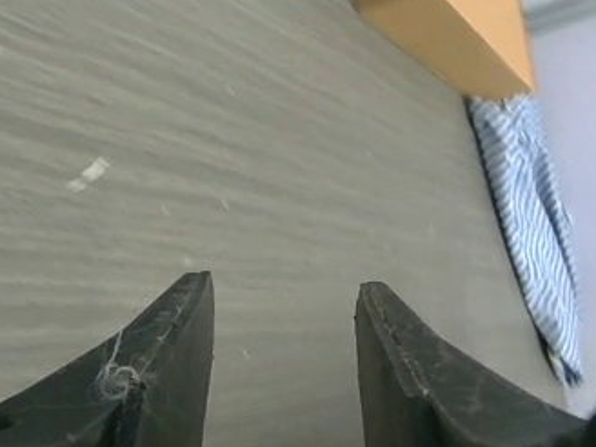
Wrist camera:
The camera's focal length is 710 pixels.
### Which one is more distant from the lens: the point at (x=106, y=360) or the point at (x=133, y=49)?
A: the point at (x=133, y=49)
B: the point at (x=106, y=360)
A

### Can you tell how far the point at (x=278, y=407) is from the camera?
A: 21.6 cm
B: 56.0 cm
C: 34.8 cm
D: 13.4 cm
C

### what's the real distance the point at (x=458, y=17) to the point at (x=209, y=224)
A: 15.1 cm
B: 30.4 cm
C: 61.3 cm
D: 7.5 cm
B

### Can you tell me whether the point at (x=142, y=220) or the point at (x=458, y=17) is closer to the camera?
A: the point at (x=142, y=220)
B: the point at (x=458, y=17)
A

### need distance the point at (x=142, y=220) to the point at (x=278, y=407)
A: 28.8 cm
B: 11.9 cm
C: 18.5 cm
B

